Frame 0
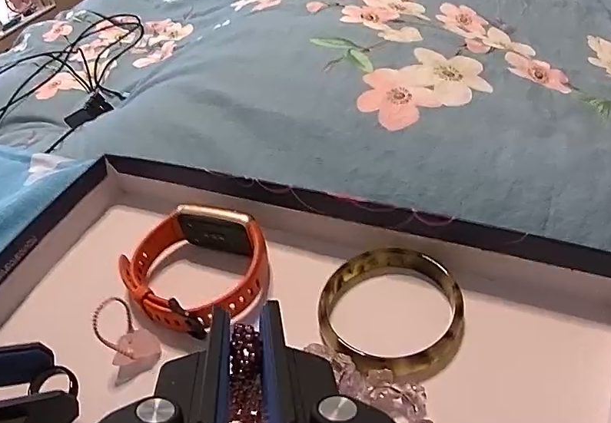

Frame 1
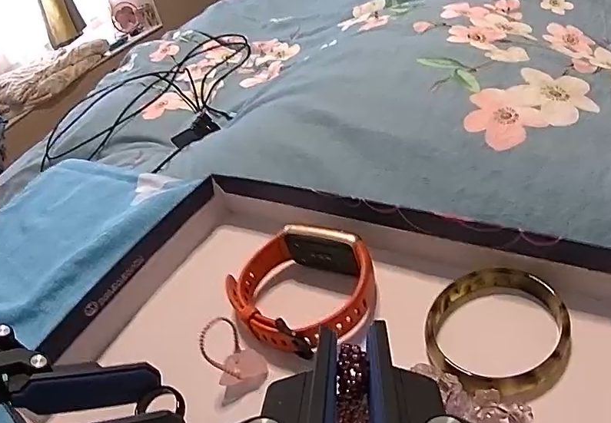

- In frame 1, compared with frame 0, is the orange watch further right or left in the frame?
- Right
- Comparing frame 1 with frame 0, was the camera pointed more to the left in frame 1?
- Yes
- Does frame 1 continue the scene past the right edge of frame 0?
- No
